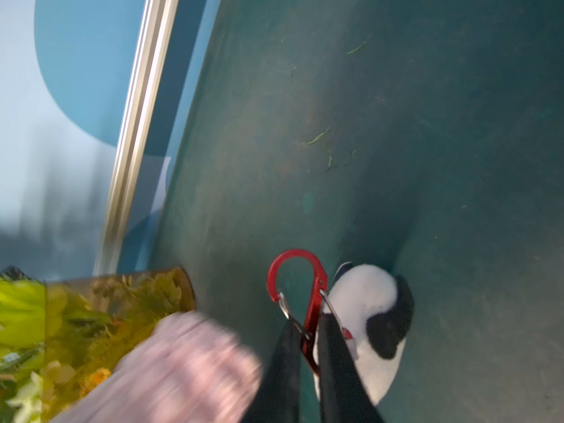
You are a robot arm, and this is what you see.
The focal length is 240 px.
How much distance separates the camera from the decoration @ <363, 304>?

Around 16.6 centimetres.

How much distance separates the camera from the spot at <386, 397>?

Around 18.5 centimetres.

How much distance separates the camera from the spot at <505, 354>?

Around 13.5 centimetres.

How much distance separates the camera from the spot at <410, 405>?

Around 17.2 centimetres.

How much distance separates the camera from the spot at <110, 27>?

Around 32.5 centimetres.

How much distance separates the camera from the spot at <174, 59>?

Around 38.0 centimetres.

